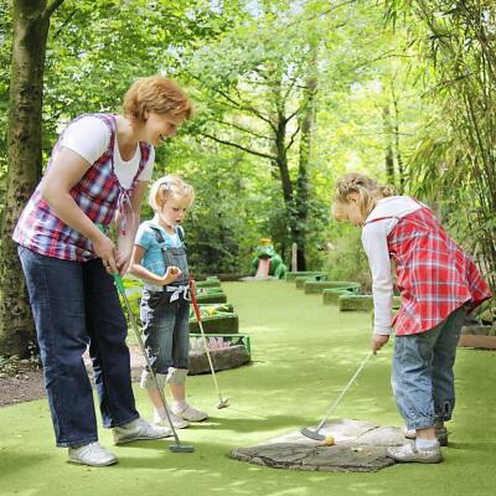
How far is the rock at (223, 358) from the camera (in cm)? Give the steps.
Edge pixels: (189, 363), (250, 356)
Physical span ≈ 38.4 cm
Span in the image = sqrt((250 - 189)^2 + (363 - 356)^2) = 61 px
Focal length ≈ 910 px
Distance from the camera = focal length * physical span / span in the image = 910 * 38.4 / 61 = 572.9 cm
